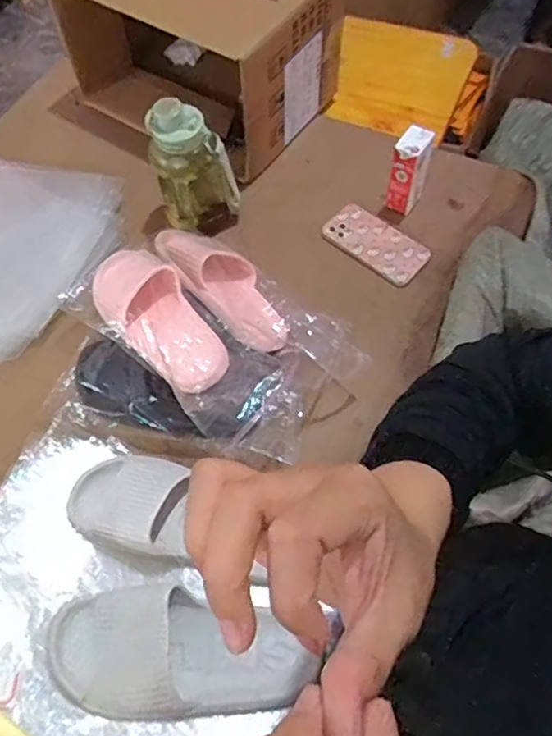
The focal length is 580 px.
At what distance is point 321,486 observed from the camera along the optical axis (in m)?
0.21

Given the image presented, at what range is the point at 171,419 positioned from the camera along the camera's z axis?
0.72 metres

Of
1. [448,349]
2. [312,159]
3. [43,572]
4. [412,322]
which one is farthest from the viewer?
[312,159]

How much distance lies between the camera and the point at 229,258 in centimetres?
76.6

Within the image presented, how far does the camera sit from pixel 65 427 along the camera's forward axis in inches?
29.69

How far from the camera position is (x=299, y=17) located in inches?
30.25

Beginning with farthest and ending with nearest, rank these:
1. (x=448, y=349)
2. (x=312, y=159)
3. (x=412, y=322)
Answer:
1. (x=312, y=159)
2. (x=412, y=322)
3. (x=448, y=349)

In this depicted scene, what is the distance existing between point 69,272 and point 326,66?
531mm

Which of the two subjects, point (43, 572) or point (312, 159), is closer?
point (43, 572)

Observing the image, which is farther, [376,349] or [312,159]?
[312,159]

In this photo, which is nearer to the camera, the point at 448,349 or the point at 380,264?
the point at 448,349

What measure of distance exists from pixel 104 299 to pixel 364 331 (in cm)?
35.8

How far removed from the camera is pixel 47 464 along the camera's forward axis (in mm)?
717

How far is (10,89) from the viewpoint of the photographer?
186.6 cm

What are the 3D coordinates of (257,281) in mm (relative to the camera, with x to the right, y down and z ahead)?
(-26, -118, 778)

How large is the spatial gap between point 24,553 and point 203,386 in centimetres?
28.0

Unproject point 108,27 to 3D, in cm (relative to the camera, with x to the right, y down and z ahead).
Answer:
(-28.7, -58.4, 95.0)

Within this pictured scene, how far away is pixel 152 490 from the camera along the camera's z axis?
67.4 cm

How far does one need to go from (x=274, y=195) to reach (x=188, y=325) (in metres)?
0.33

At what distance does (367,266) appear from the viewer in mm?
853

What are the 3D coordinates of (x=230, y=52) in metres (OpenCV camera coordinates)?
(-0.059, -0.415, 0.736)

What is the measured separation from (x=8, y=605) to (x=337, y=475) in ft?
1.90

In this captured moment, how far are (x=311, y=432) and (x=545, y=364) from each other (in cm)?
42.8
